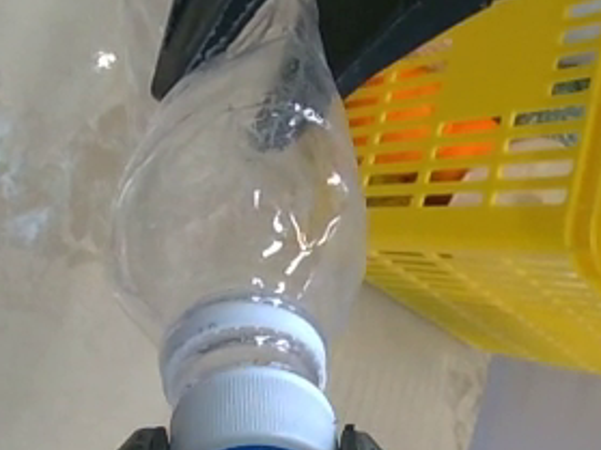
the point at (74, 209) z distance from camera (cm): 46.2
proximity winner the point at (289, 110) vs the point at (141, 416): point at (289, 110)
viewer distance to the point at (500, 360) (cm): 76.8
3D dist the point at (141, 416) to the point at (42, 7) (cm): 23.1
